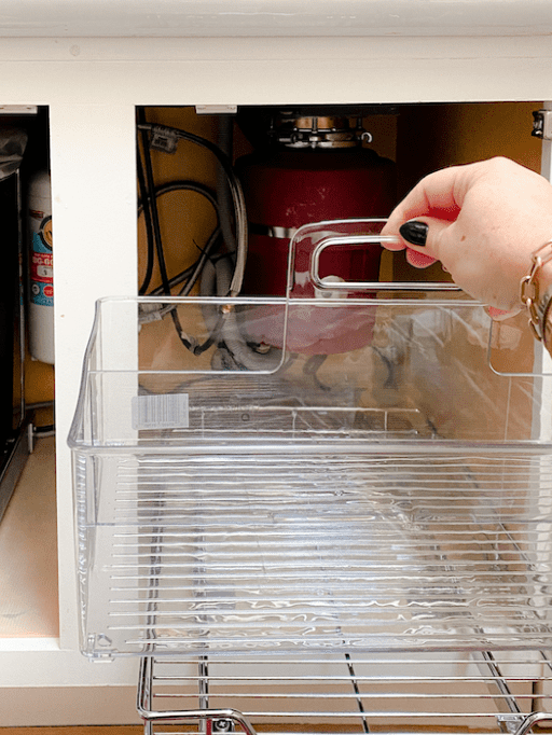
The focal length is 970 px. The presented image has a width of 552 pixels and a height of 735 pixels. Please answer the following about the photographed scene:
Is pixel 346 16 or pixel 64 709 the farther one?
pixel 64 709

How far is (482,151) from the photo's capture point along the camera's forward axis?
1.06m

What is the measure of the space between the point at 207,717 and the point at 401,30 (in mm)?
544

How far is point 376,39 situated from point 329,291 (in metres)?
0.28

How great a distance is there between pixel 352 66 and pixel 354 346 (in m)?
0.27

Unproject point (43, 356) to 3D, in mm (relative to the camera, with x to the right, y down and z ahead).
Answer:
(-291, -14, 1216)

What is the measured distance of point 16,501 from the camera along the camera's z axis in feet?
3.94

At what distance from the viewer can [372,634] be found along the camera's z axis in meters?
0.61

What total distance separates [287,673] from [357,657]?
0.55ft

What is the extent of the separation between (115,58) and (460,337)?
1.33ft

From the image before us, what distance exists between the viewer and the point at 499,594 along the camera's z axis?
724 millimetres

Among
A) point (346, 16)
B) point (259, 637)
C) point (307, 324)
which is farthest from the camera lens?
point (307, 324)

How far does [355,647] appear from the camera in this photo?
0.60 m

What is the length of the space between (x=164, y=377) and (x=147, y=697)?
0.34m

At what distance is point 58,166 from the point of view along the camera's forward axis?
817 mm

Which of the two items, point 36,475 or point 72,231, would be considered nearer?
point 72,231

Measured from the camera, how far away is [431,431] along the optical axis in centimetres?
95

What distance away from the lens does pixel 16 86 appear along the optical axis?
0.81 m

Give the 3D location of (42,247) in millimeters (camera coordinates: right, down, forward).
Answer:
(-272, -140, 1127)

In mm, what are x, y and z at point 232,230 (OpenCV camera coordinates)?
(-54, -170, 1194)

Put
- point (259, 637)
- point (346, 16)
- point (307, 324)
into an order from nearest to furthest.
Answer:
point (259, 637), point (346, 16), point (307, 324)

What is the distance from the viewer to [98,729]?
3.21 feet

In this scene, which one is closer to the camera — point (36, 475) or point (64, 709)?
point (64, 709)
